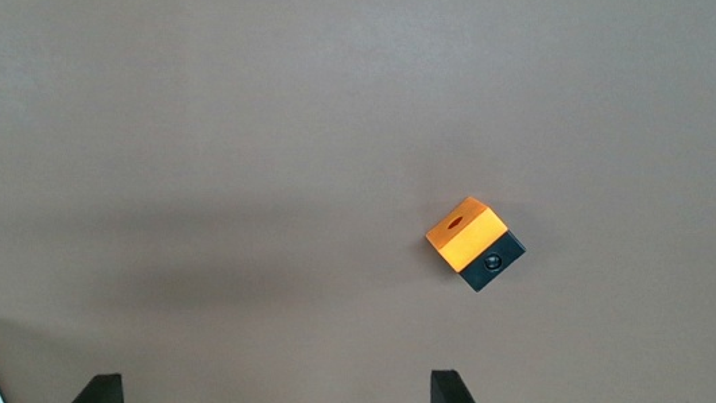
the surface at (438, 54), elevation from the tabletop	0.0 centimetres.
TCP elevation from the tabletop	46.4 centimetres.
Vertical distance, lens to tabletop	61.7 centimetres.
